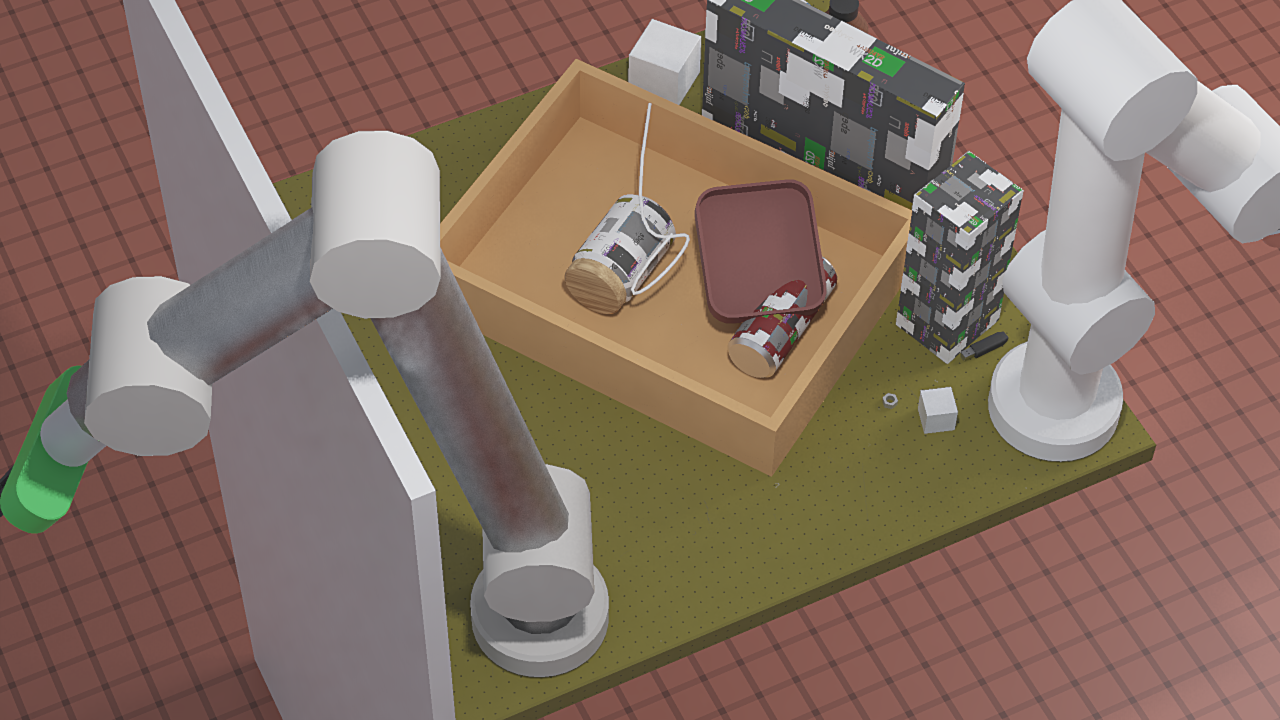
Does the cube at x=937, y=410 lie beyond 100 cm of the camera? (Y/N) Y.
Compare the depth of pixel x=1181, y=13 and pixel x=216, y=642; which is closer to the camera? Looks like pixel x=216, y=642.
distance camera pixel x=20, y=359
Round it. 382 cm or so.
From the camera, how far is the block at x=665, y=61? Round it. Looks like 287 cm.
